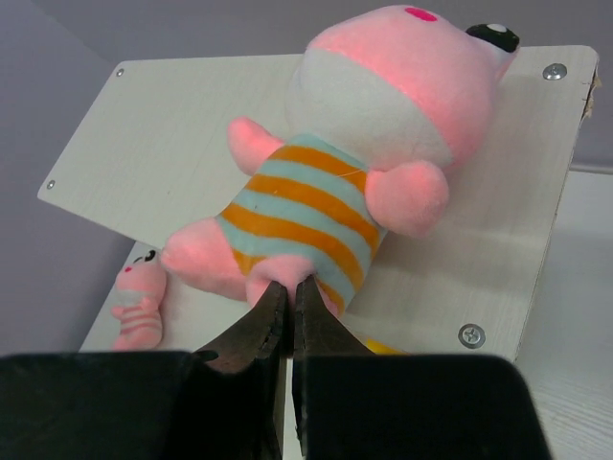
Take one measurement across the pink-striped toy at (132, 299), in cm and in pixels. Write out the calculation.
Actual span ≈ 8.7 cm
Edge pixels: (116, 298), (160, 302)
Span in the image = √((160 - 116)² + (302 - 298)²) = 44 px
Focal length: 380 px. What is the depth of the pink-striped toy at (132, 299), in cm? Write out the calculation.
Distance from the camera = focal length · actual span / span in the image = 380 · 8.7 / 44 = 75.1 cm
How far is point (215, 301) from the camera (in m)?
0.703
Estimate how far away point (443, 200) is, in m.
0.149
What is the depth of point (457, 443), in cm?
2.9
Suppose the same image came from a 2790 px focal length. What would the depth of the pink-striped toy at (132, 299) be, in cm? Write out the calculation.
Distance from the camera = focal length · actual span / span in the image = 2790 · 8.7 / 44 = 551.7 cm
